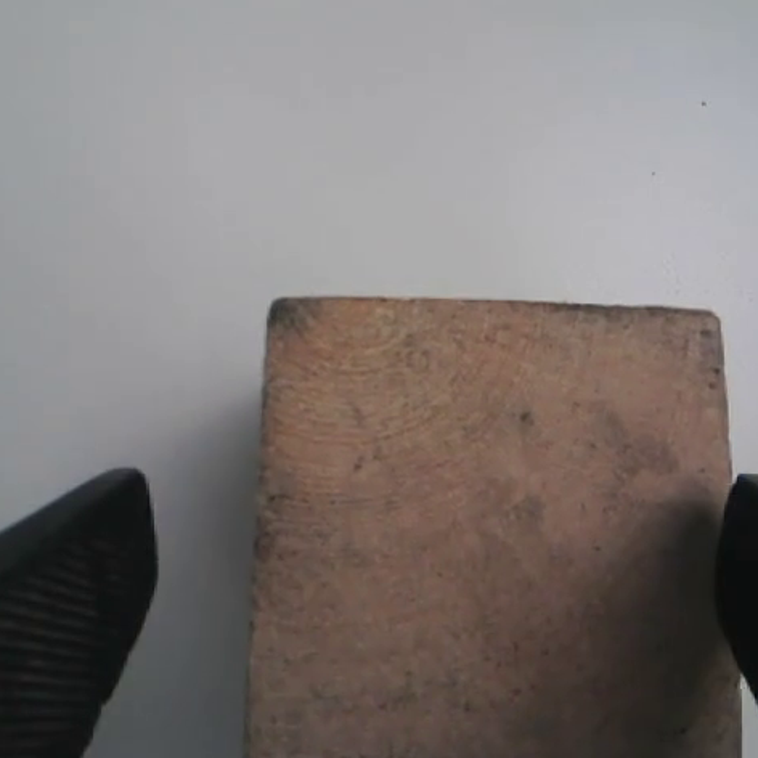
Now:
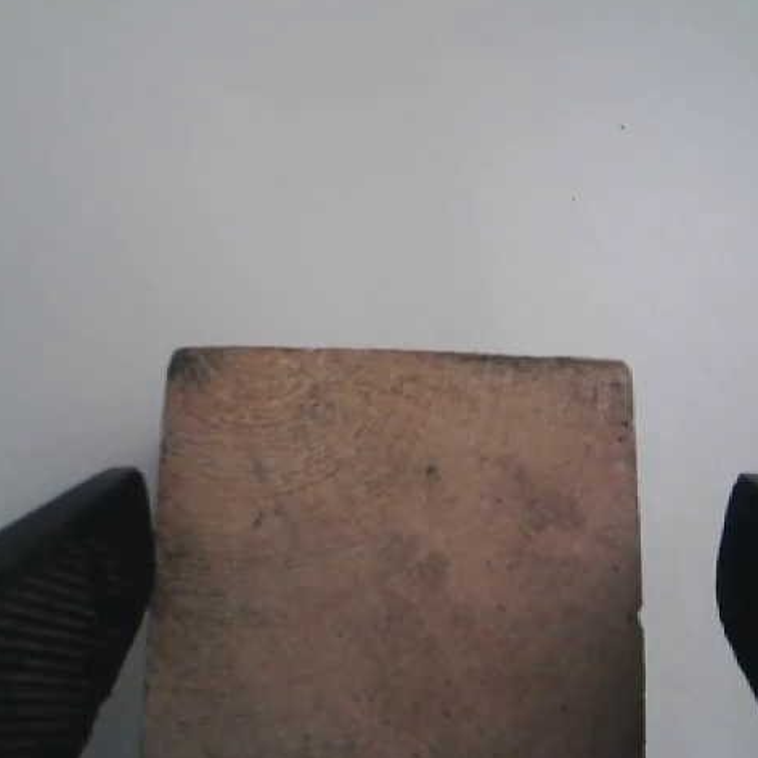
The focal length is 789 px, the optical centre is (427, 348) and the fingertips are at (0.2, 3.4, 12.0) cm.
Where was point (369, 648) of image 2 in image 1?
[468, 587]
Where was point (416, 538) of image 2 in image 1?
[512, 482]
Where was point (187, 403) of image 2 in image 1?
[287, 351]
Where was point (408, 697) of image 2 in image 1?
[508, 635]
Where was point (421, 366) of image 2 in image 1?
[514, 316]
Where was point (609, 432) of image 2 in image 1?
[700, 379]
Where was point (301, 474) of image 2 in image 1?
[398, 420]
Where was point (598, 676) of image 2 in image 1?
[692, 616]
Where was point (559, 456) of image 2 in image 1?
[651, 403]
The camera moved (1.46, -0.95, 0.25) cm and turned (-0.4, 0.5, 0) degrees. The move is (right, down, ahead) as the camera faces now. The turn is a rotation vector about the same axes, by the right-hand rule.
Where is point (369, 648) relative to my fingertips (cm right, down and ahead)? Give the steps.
Match in image 1: (468, 587)
Lens distortion: small
Corrected for the turn = (468, 587) rotated by (0.4, -0.5, 0) degrees = (461, 581)
Disparity in x = 461 - 369 = 92 px
Pixels from centre = 461 - 427 = 34 px
Depth = (focal length * move right - pixels from centre * move ahead) / disparity = (789 * 1.46 - 34 * 0.25) / 92 = (1151.94 - 8.5) / 92 = 1143.44 / 92 = 12.4 cm
Right of the camera = (x - centre x) * depth / focal length = (369 - 427) * 12.4 / 789 = -0.9 cm
Down from the camera = (y - centre y) * depth / focal length = (648 - 348) * 12.4 / 789 = 4.7 cm
From the fingertips = (right, down, depth) - fingertips = (-0.9, 4.7, 12.4) - (0.2, 3.4, 12.0) = (-1.1, 1.3, 0.4) cm
Between the fingers? maybe
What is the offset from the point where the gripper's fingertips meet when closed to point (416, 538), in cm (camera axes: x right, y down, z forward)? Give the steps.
Match in image 1: (512, 482)
Lens distortion: small
Corrected for the turn = (512, 482) rotated by (0.4, -0.5, 0) degrees = (505, 476)
Disparity in x = 505 - 416 = 89 px
Pixels from centre = 505 - 427 = 78 px
Depth = (focal length * move right - pixels from centre * move ahead) / disparity = (789 * 1.46 - 78 * 0.25) / 89 = (1151.94 - 19.5) / 89 = 1132.44 / 89 = 12.7 cm
Right of the camera = (x - centre x) * depth / focal length = (416 - 427) * 12.7 / 789 = -0.2 cm
Down from the camera = (y - centre y) * depth / focal length = (538 - 348) * 12.7 / 789 = 3.1 cm
From the fingertips = (right, down, depth) - fingertips = (-0.2, 3.1, 12.7) - (0.2, 3.4, 12.0) = (-0.4, -0.3, 0.7) cm
Between the fingers? maybe
